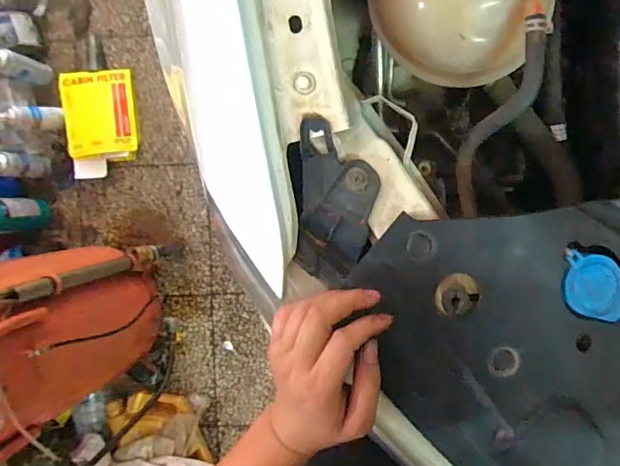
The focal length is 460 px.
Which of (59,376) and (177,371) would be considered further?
(177,371)

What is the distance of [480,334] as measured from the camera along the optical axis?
380 mm

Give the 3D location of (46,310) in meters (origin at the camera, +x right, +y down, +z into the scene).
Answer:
(-0.512, 0.148, 1.052)

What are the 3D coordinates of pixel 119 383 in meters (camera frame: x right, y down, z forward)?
(-0.511, 0.411, 1.458)

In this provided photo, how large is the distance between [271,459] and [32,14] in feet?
5.187

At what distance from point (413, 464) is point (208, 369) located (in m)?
1.142

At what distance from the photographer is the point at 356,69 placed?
1.851 ft

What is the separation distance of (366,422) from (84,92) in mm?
1373

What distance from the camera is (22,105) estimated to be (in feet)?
4.664

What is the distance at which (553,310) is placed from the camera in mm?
366

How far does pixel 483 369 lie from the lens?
38.5cm

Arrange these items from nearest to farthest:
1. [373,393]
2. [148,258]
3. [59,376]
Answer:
1. [373,393]
2. [59,376]
3. [148,258]

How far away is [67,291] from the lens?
112.8 cm

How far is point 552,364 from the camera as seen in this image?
14.83 inches

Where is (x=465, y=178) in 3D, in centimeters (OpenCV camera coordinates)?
(14.2, -4.9, 39.6)

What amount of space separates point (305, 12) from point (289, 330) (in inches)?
9.65

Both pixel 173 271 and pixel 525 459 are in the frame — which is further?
pixel 173 271

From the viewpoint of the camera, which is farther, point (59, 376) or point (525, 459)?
point (59, 376)

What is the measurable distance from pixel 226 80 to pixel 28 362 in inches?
33.73

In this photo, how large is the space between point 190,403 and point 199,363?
0.353 feet

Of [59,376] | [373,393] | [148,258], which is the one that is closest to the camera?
[373,393]

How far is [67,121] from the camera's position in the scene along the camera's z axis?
4.679 feet

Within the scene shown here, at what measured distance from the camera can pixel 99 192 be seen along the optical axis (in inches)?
59.43
